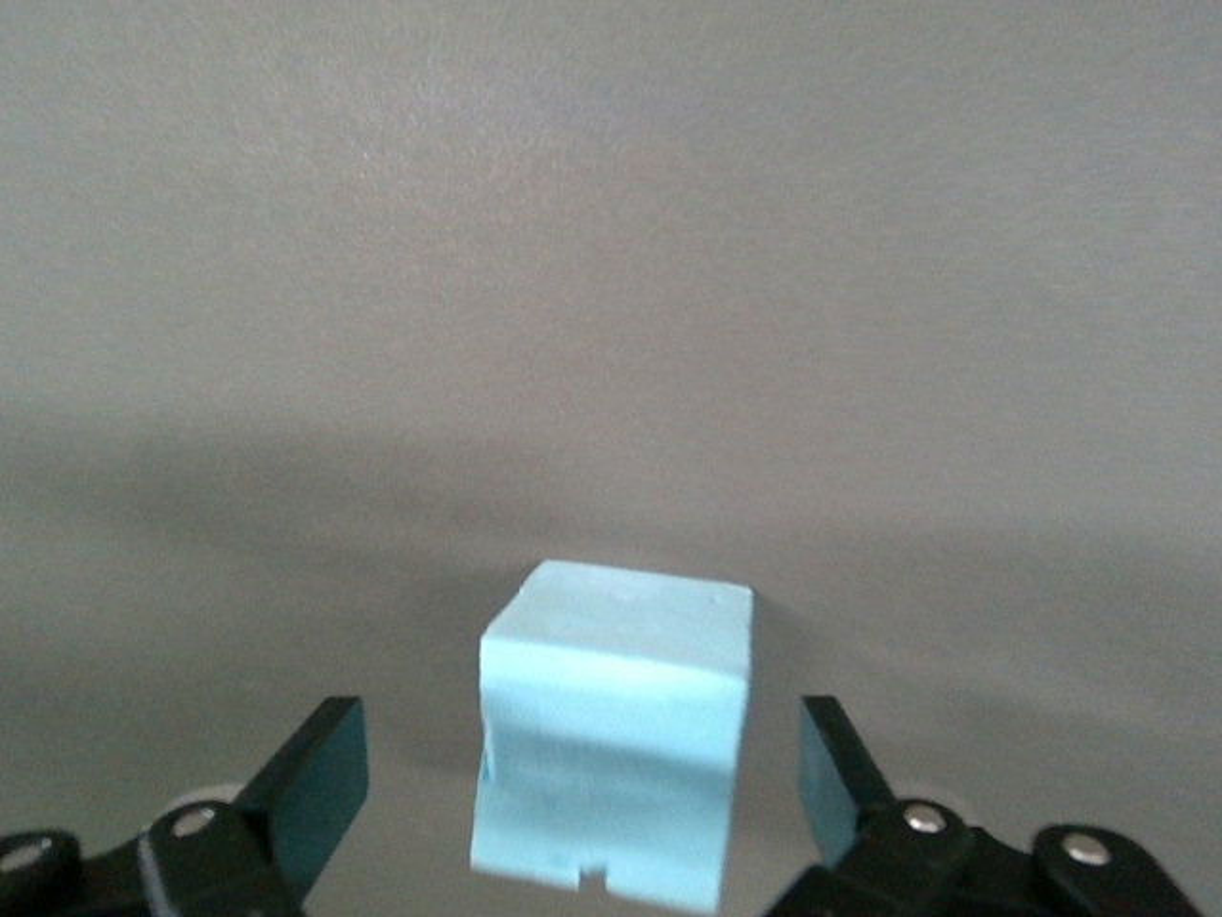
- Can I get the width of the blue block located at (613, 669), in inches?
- 2.2 in
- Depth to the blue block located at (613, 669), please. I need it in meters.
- 0.155 m
